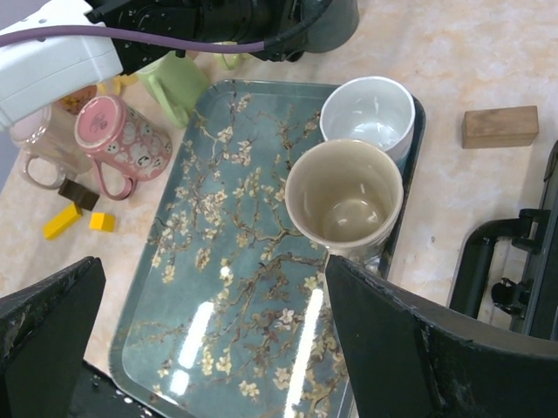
[request] To place a cup beside the wooden block at (497, 128) on the side away from the pink mug at (117, 137), should it go left or right of the wooden block at (497, 128) in the image?
[reply] Right.
[request] Working right-to-left across the frame, which of the wooden block at (497, 128) and the pink mug at (117, 137) gets handled last, the wooden block at (497, 128) or the pink mug at (117, 137)?
[reply] The pink mug.
